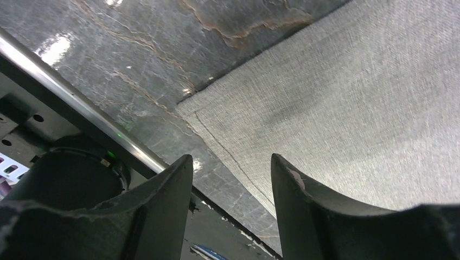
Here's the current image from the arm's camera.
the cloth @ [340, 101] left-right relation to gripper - Right.
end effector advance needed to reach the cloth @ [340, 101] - 36 millimetres.
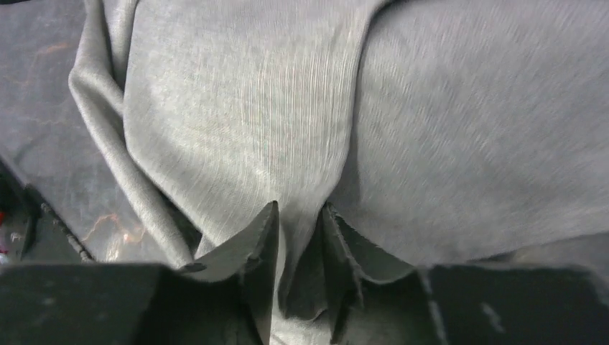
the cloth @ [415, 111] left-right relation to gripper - Right.
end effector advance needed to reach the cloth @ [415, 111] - 19 millimetres.
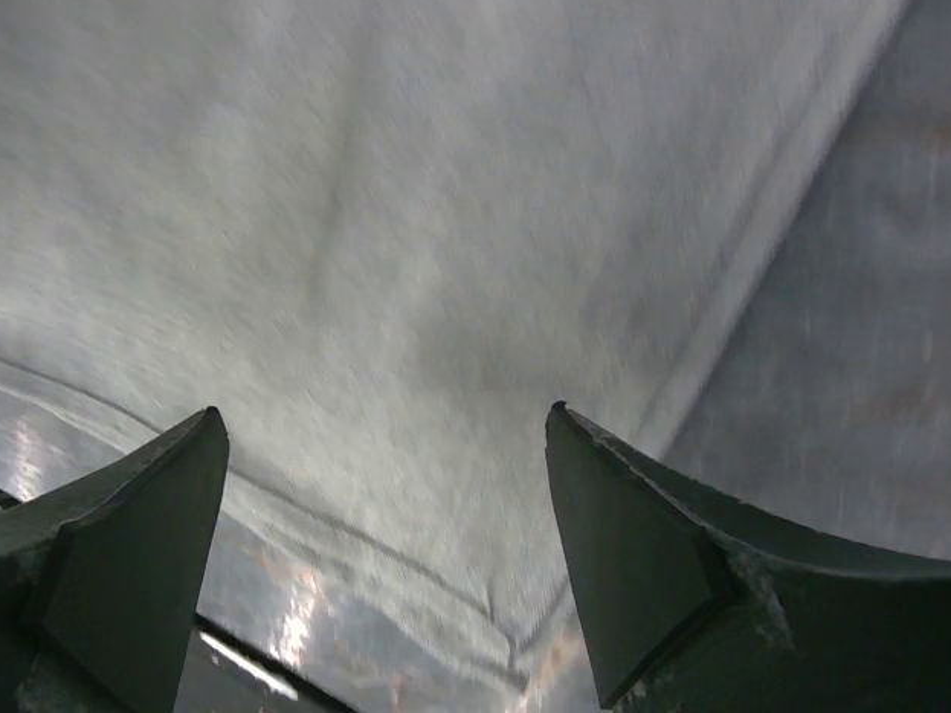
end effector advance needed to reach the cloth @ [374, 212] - 63 millimetres.
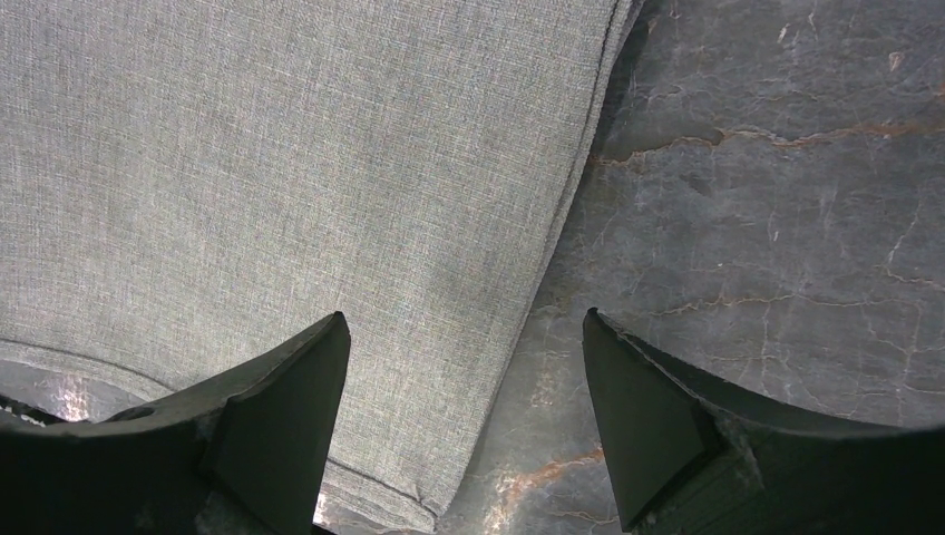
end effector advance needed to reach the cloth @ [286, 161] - 74 millimetres.
